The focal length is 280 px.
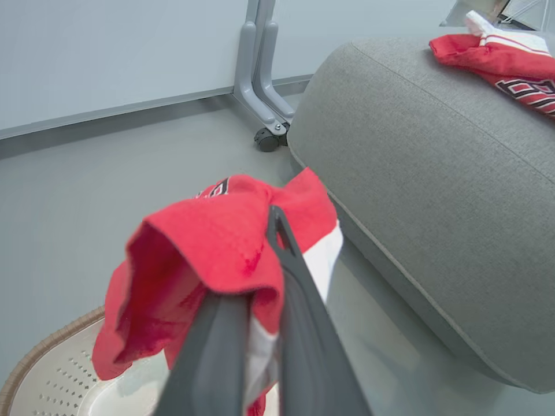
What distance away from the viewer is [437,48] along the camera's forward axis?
378 mm

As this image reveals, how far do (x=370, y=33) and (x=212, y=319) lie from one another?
3.588ft

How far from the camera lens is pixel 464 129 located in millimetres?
345

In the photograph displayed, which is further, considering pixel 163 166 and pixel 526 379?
pixel 163 166

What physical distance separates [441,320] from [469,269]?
0.11m

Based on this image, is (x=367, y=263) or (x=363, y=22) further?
(x=363, y=22)

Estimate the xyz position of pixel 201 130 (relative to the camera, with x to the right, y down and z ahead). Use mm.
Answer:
(-193, -199, 701)

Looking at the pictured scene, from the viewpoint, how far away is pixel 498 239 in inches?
13.20

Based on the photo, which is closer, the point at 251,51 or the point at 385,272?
the point at 385,272

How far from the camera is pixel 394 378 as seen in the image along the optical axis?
0.46 metres

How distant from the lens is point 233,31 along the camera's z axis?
0.62 metres

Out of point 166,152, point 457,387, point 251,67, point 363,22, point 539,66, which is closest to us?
point 539,66

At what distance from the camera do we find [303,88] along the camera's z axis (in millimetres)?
898

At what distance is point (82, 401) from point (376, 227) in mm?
454

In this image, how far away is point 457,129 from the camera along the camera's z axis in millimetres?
348

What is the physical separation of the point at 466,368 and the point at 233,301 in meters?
0.60

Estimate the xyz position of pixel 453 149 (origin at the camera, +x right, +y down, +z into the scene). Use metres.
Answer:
(0.210, -0.070, 0.348)

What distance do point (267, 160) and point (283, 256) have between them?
2.067ft

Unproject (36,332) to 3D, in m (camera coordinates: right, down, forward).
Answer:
(-0.338, 0.177, 0.364)

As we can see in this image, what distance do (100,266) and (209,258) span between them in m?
0.47

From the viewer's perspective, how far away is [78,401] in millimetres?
302

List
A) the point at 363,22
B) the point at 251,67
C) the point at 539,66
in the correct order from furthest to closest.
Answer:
the point at 363,22 > the point at 251,67 > the point at 539,66

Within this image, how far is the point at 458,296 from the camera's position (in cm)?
39.1
